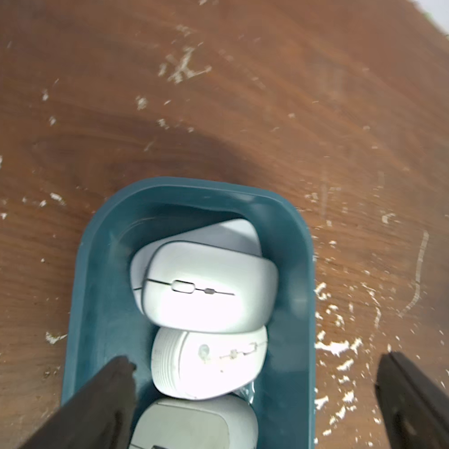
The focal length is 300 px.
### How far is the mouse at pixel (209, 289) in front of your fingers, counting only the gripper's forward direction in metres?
0.102 metres.

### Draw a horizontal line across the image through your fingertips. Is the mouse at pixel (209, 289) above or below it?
Above.

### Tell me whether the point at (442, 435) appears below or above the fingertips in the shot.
Below.

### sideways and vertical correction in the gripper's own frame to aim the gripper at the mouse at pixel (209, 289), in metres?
0.028 metres to the left, then 0.062 metres down.

